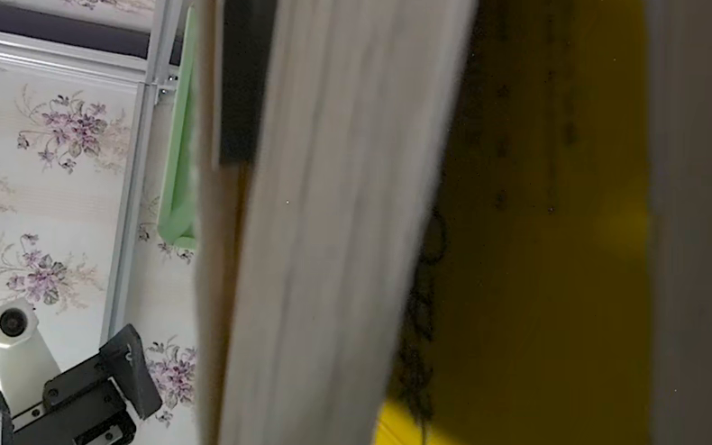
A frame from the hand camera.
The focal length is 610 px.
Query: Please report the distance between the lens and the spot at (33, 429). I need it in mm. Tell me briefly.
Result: About 446 millimeters from the camera.
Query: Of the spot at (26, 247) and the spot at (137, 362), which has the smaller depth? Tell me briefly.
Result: It looks like the spot at (137, 362) is nearer.
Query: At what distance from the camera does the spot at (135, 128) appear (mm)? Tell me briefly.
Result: About 919 millimeters.
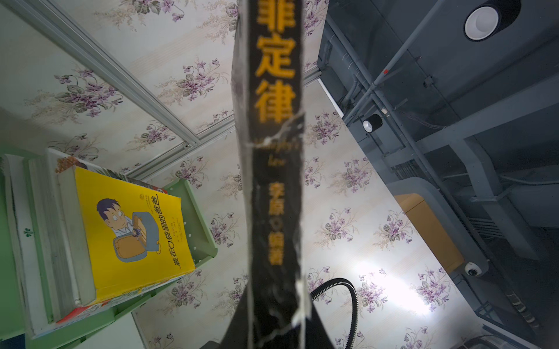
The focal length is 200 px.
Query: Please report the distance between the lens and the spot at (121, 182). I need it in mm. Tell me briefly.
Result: About 289 millimeters from the camera.
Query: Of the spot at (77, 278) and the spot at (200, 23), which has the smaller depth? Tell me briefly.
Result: It looks like the spot at (77, 278) is nearer.
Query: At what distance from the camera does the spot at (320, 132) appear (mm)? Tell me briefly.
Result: About 791 millimeters.
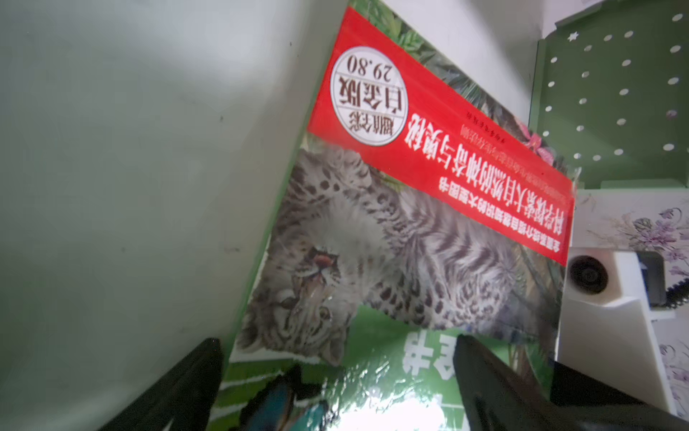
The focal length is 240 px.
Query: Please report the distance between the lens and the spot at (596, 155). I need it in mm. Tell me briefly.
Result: About 253 millimeters from the camera.
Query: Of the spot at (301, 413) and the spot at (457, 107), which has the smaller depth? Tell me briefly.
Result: It looks like the spot at (301, 413) is nearer.
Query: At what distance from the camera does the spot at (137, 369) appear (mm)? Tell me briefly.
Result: About 82 millimeters.
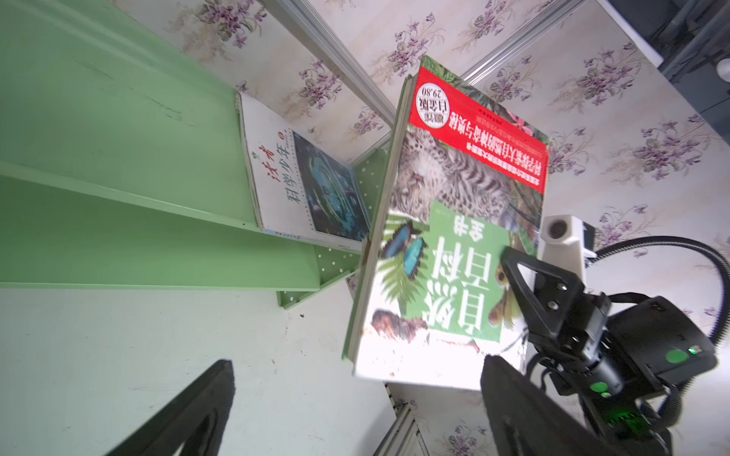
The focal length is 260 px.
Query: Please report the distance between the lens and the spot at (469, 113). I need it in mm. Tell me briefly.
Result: About 250 millimeters from the camera.
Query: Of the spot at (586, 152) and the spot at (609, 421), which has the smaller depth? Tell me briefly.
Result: It looks like the spot at (609, 421) is nearer.
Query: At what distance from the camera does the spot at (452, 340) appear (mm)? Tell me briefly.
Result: About 229 millimeters.
